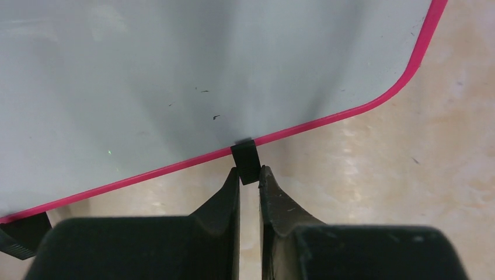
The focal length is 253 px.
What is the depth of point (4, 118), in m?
0.09
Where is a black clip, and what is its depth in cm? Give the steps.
Position in the image: (245, 158)
Endpoints: (236, 165), (259, 157)
Apparent size = √((259 - 236)² + (165 - 157)²) = 24 px
Physical size ≈ 1.2 cm
Depth = focal length · physical size / apparent size = 253 · 1.2 / 24 = 12.6 cm
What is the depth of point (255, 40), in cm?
8.4
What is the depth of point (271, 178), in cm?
11.7
